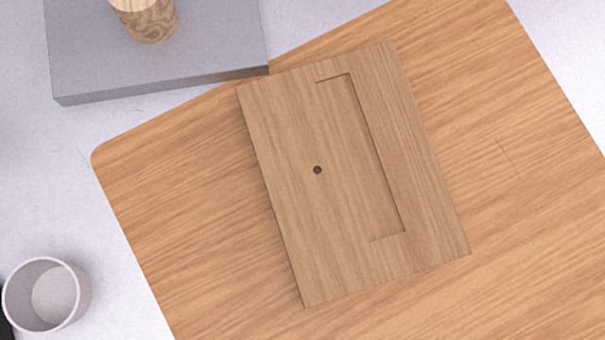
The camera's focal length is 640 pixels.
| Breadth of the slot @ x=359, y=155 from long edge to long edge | 20 mm |
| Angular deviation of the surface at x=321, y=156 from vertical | 90 degrees |
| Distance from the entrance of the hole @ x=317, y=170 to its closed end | 8 mm |
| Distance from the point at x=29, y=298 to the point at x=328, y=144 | 187 mm |
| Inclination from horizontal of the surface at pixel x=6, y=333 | 34 degrees |
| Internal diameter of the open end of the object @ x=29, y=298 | 37 mm |
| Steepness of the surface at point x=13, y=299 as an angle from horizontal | 86 degrees |
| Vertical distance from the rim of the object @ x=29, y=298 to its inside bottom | 29 mm |
